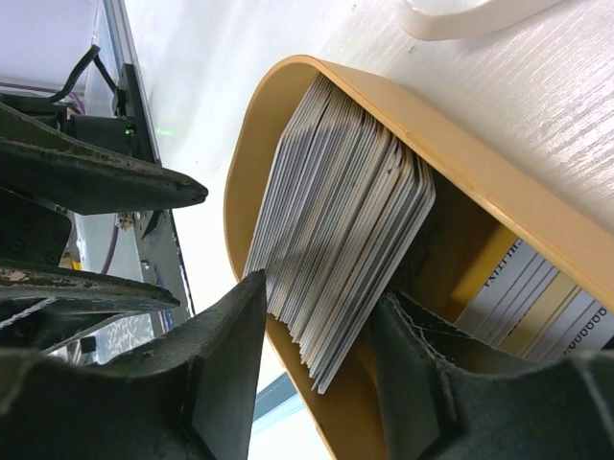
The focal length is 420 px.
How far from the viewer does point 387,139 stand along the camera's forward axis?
4.70 inches

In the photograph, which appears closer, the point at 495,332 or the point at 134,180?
the point at 495,332

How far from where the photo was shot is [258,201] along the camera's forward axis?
0.622ft

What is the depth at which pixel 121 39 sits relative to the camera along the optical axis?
1.678 ft

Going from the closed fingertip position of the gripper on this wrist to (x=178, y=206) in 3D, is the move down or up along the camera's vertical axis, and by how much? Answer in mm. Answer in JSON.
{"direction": "up", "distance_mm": 26}

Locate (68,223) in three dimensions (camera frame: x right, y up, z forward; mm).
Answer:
(-106, 3, 187)

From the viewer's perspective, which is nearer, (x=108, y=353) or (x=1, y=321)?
(x=1, y=321)

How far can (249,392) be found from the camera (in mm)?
102

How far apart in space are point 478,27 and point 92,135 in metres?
0.40

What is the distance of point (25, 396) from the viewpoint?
3.3 cm

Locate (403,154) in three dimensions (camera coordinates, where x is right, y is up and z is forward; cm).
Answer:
(2.7, 2.1, 11.7)

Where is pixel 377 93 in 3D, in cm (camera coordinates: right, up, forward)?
(2.2, 4.2, 12.7)

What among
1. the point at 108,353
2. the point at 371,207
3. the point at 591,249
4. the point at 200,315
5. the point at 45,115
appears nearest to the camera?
the point at 591,249

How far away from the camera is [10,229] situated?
0.17 meters

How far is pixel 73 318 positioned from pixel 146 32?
38.1 centimetres

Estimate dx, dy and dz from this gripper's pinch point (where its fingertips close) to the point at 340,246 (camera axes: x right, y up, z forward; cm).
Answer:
(0.8, 1.2, -1.5)

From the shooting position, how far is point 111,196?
0.16 m

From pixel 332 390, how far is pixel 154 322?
333 mm

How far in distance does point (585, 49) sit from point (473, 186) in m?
0.06

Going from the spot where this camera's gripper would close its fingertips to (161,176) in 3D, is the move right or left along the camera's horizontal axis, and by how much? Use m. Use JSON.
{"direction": "left", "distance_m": 0.052}

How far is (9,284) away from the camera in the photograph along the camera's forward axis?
12.1 cm

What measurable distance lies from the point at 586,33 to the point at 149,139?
1.347 feet

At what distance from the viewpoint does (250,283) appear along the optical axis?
0.416 feet

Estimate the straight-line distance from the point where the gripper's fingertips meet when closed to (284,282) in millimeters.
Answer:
13

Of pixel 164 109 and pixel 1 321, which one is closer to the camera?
pixel 1 321

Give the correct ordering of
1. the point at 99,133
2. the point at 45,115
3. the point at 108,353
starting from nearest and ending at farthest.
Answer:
the point at 45,115, the point at 99,133, the point at 108,353

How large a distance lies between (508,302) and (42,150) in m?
0.15
